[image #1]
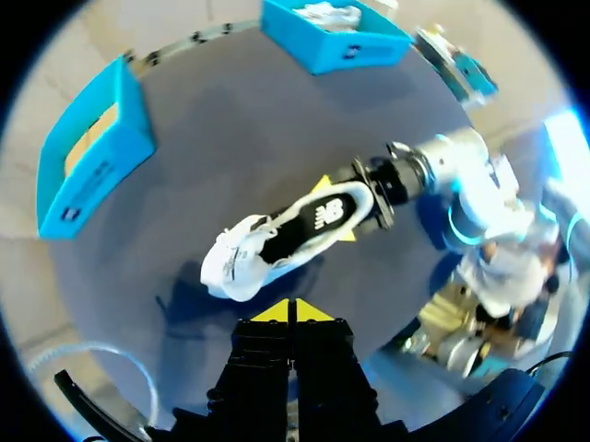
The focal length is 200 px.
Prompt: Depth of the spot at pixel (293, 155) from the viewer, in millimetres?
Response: 357 millimetres

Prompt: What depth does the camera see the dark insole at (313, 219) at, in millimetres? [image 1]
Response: 316 millimetres

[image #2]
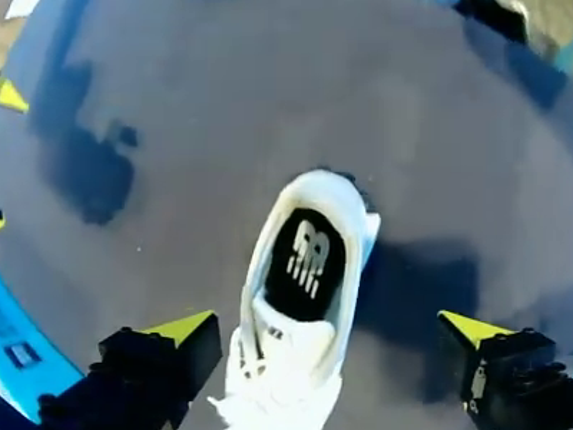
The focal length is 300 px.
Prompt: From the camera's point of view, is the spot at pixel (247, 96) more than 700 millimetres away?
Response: No

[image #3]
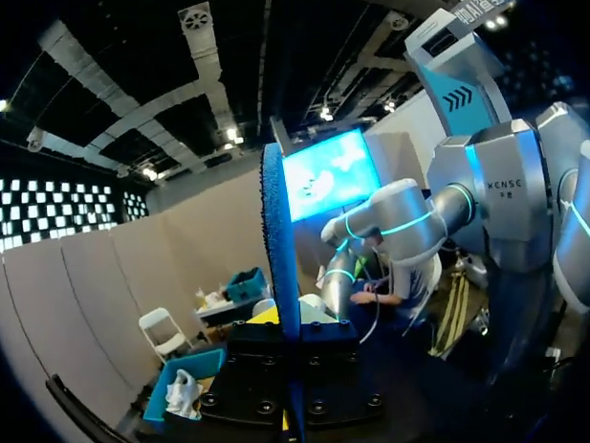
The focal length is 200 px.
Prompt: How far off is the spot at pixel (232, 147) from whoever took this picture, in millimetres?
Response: 6447 millimetres

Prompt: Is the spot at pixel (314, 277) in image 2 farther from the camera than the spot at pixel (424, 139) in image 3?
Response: No

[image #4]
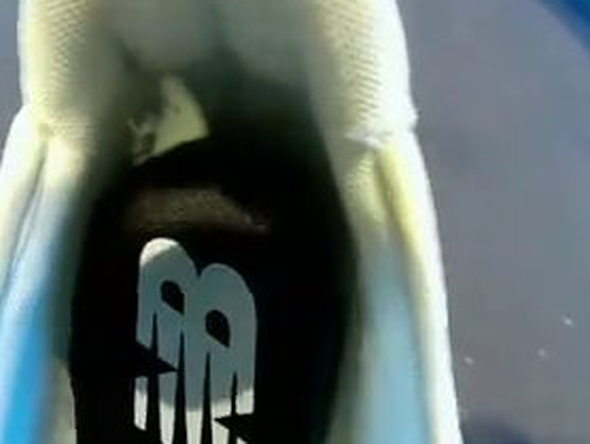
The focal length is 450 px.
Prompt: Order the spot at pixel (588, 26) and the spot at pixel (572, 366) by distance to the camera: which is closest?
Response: The spot at pixel (572, 366)

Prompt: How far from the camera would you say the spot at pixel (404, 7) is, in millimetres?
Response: 205 millimetres

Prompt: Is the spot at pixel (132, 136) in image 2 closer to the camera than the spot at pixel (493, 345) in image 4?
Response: No

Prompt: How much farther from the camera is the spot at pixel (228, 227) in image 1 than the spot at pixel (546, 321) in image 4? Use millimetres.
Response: 178 millimetres

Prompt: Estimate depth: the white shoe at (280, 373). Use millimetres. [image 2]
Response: 200 millimetres

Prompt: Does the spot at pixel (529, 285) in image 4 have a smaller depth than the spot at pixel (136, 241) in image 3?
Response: Yes

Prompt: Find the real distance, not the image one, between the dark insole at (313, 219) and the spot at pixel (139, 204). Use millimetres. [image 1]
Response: 350 millimetres

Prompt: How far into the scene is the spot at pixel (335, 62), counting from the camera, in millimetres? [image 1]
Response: 351 millimetres

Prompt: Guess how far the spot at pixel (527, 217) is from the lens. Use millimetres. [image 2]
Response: 244 millimetres

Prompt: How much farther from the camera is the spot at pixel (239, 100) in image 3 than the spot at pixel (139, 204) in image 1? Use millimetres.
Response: 4109 millimetres

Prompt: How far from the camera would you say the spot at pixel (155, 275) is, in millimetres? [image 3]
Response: 2087 millimetres

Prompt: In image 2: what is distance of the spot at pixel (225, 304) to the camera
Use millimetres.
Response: 300 millimetres

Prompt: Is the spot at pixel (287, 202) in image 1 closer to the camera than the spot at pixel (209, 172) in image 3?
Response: Yes

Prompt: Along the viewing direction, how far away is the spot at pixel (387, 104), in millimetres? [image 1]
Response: 405 millimetres

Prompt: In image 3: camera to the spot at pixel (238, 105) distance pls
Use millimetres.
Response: 4658 millimetres

